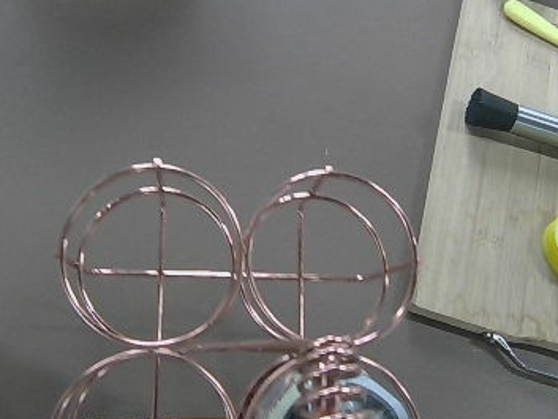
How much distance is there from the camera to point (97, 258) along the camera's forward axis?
0.54m

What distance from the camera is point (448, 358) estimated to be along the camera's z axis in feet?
1.82

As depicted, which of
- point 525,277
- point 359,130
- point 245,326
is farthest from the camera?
point 359,130

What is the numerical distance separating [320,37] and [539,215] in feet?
0.80

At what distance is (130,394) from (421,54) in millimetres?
384

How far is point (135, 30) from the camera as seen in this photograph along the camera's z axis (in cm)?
61.9

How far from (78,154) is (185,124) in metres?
0.09

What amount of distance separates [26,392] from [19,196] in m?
0.14

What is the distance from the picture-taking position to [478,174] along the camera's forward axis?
607 mm

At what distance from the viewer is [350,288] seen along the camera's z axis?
22.18 inches

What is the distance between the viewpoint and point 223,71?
619 mm

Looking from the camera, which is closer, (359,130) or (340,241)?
(340,241)

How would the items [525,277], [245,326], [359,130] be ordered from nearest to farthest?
[245,326]
[525,277]
[359,130]

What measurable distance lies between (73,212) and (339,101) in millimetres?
239

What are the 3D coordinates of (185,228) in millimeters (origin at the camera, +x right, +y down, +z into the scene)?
(-71, 14, 559)

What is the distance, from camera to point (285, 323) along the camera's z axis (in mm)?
545

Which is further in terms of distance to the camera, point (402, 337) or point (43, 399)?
point (402, 337)

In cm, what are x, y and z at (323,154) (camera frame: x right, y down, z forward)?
(3.7, -4.6, 60.5)

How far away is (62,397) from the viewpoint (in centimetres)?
49.9

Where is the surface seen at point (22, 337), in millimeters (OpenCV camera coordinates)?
(-175, 87, 508)

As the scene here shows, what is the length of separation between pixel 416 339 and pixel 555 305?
113mm

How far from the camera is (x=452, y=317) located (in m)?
0.55

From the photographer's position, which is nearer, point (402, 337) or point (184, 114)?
point (402, 337)
